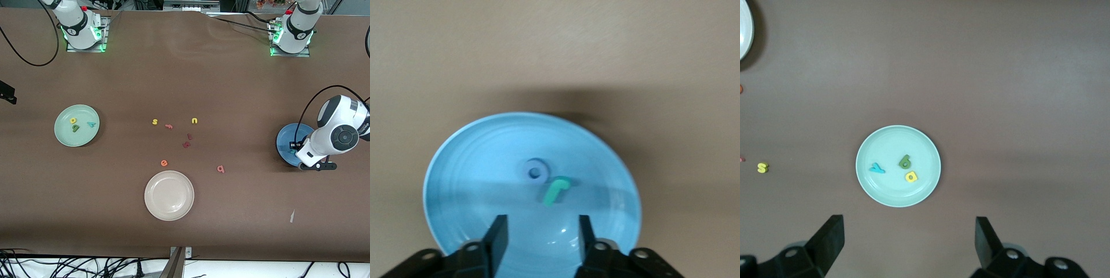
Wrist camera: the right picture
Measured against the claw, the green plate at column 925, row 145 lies right.
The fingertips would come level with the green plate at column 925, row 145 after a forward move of 36.8 cm.
